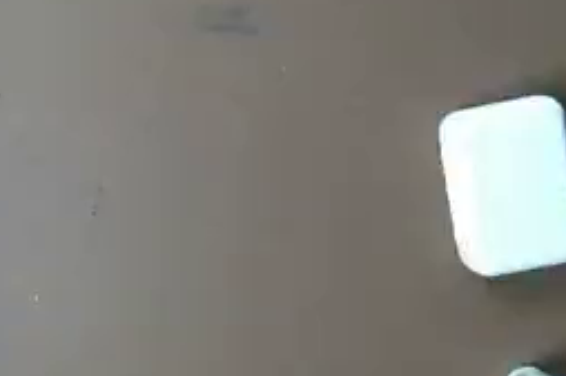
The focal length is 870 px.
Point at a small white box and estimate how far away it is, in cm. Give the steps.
Location: (511, 172)
Edges: (497, 104), (528, 270)
Apparent size = √((528 − 497)² + (270 − 104)²) = 169 px
Real size ≈ 10.6 cm
Depth = focal length × real size / apparent size = 870 × 10.6 / 169 = 54.6 cm
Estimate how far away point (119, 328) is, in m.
0.593
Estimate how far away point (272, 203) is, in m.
0.580
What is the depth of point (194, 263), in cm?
58.6
